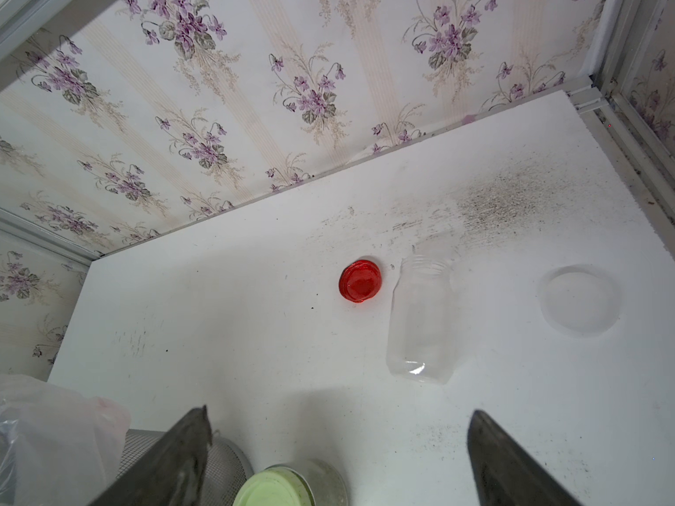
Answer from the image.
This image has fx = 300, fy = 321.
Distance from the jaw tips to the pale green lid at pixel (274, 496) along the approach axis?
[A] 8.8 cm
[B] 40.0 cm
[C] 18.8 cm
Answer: [A]
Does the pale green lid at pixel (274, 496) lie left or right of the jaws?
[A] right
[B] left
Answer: [B]
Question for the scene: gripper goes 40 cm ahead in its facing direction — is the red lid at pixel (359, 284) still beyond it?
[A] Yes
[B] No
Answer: [B]
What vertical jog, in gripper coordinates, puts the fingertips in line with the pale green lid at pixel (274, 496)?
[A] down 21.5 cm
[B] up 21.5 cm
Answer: [A]
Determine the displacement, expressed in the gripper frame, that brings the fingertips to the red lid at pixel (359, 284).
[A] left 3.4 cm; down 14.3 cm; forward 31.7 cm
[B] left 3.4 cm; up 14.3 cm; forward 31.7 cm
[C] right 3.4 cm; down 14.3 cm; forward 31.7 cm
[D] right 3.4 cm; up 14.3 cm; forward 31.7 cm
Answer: [C]
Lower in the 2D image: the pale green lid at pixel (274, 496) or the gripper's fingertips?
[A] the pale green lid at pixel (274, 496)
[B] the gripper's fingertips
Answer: [A]
